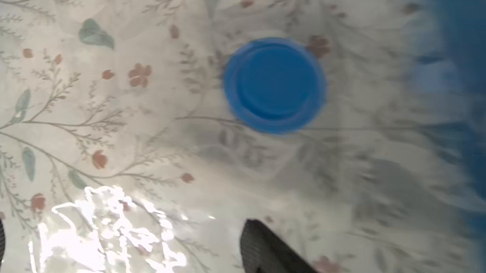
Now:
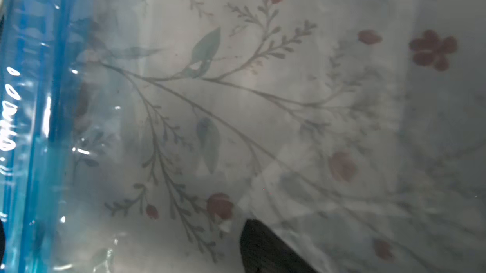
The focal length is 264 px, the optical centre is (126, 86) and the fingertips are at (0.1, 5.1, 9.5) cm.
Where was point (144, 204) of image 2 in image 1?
out of view
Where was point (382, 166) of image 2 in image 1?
[120, 153]
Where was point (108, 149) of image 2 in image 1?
out of view
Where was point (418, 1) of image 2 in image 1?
[131, 46]
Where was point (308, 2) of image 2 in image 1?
[75, 59]
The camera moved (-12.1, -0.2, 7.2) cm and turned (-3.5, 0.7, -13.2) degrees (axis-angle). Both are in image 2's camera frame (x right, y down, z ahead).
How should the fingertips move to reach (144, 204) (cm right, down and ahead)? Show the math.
Same point in image 1: out of view, so can't triangulate
Depth ≈ 12.3 cm
Right of the camera ≈ 0.9 cm
Down from the camera ≈ 5.1 cm
From the fingertips = (right, down, depth) − fingertips = (0.9, 5.1, 12.3) − (0.1, 5.1, 9.5) = (0.8, 0.0, 2.8) cm
Would closing now pinch that exact spot? no
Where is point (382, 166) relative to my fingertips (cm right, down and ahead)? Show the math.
Same point in image 1: (120, 153)
Lens distortion: small
With the camera's turn undone = (120, 153) rotated by (3.5, -0.7, 13.2) degrees = (104, 133)
Shift in x = 104 − 382 = -278 px
Pixels from centre = 104 − 126 = -22 px
Depth = (focal length × move right − pixels from centre × move ahead) ÷ shift = (264 × (-12.1) − (-22) × 7.2) ÷ (-278) = (-3194.4 − (-158.4)) ÷ (-278) = -3036 ÷ (-278) = 10.9 cm
Right of the camera ≈ 10.6 cm
Down from the camera ≈ 3.1 cm
From the fingertips = (right, down, depth) − fingertips = (10.6, 3.1, 10.9) − (0.1, 5.1, 9.5) = (10.5, -2.0, 1.4) cm
Would closing now pinch that exact spot? no
